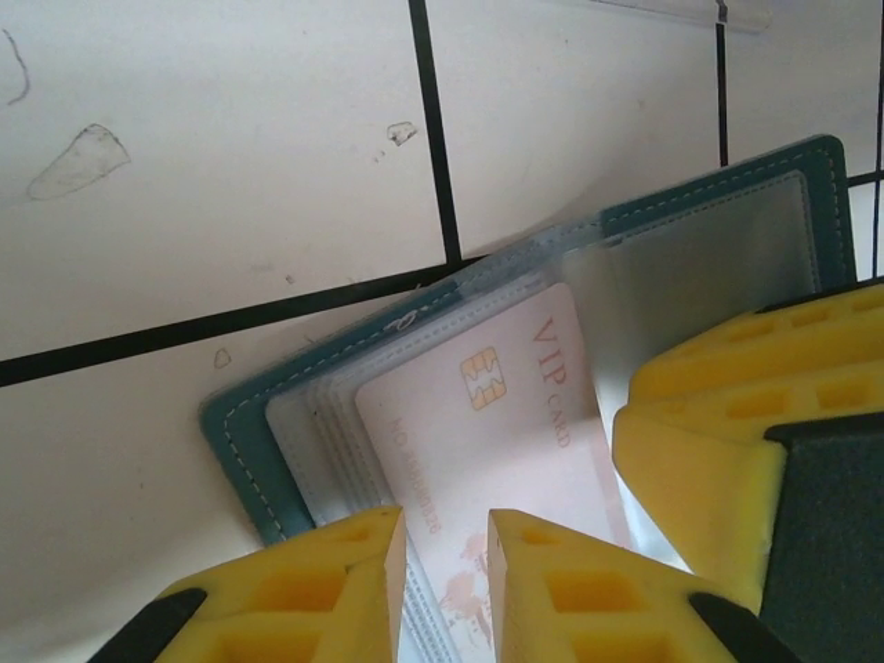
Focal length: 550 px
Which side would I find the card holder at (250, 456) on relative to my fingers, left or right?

Left

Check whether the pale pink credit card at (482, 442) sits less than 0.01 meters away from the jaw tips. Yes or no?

No

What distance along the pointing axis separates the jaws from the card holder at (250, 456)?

0.011 meters

